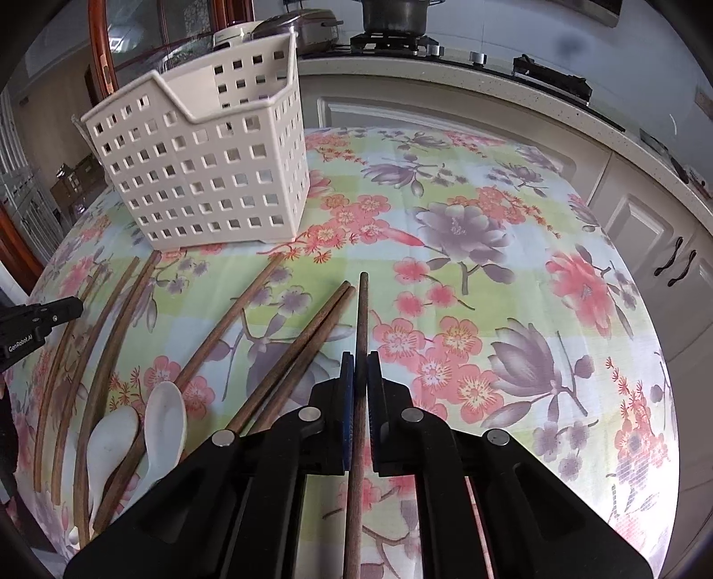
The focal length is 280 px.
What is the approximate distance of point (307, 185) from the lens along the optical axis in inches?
8.91

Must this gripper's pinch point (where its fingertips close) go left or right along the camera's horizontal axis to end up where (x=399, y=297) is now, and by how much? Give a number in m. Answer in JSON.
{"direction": "right", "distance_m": 0.024}

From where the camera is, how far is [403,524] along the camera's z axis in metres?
0.093

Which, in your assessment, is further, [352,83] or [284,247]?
[352,83]

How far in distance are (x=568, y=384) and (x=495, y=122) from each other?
50.7 cm

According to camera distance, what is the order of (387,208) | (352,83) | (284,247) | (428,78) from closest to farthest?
(284,247) < (387,208) < (428,78) < (352,83)

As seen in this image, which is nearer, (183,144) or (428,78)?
(183,144)

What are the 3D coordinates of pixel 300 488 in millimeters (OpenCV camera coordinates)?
(-13, 44, 50)

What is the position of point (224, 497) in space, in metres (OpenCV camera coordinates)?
(-0.030, 0.046, 0.044)

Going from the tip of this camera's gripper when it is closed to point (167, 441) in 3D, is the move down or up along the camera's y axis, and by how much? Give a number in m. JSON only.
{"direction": "down", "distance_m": 0.039}

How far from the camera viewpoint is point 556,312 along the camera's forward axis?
0.158m

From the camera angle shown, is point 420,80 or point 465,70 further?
point 420,80

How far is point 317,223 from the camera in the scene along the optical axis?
0.214 m

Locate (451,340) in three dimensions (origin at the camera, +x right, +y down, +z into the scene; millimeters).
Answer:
(53, 26, 150)

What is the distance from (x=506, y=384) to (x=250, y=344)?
0.488 ft

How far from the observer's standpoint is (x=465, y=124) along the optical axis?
0.460m

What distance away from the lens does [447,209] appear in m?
0.224

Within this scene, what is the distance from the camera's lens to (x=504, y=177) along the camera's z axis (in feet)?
0.878

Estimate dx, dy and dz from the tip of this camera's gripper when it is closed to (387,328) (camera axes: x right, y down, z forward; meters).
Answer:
(0.016, -0.017, 0.027)

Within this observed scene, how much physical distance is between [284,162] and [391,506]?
7.72 inches

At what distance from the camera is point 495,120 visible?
1.343ft

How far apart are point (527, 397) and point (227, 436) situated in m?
0.147

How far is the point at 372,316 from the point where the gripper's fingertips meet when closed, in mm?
40

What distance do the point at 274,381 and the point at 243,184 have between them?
12.2cm

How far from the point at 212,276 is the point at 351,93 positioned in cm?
57.5

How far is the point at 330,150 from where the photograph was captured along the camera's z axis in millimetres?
302

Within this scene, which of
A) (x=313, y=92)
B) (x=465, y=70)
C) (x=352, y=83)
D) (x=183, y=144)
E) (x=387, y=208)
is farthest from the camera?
(x=313, y=92)
